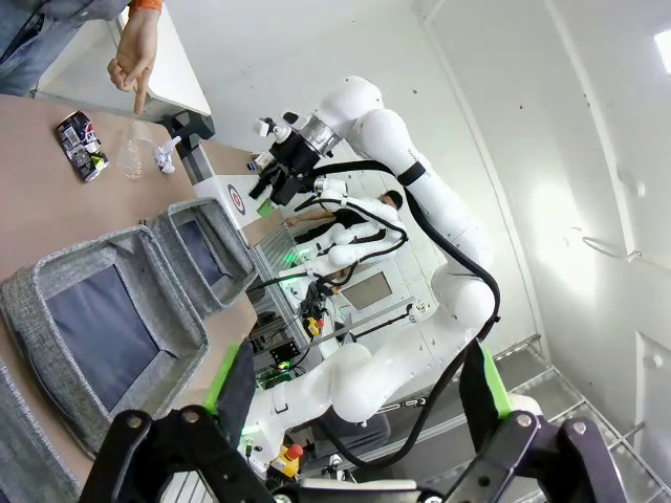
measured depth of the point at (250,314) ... 1.00 metres.
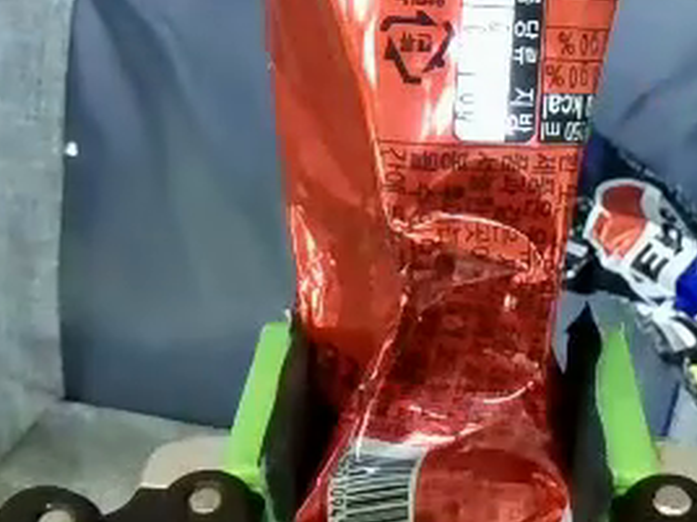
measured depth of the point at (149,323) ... 0.31 metres.
